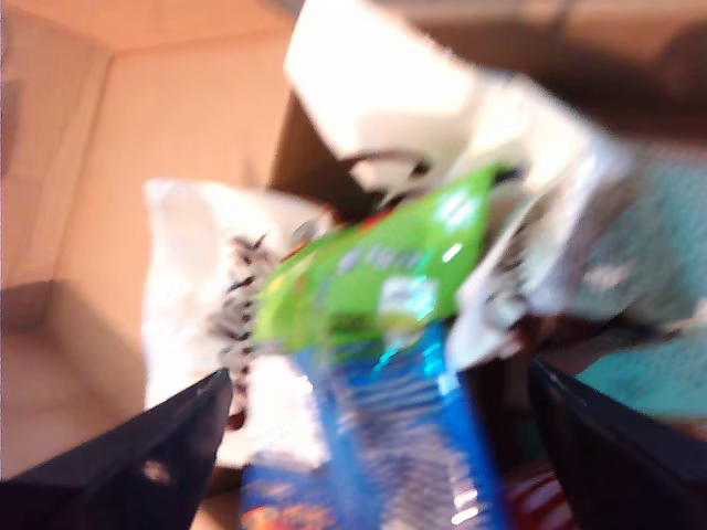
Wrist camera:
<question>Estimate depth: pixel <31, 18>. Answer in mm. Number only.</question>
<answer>289</answer>
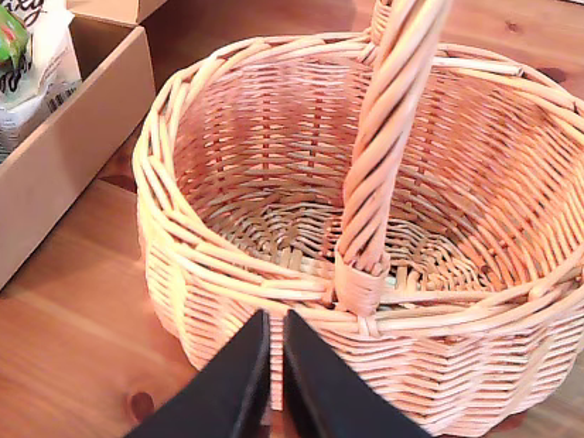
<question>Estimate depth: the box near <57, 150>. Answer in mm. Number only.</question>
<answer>387</answer>
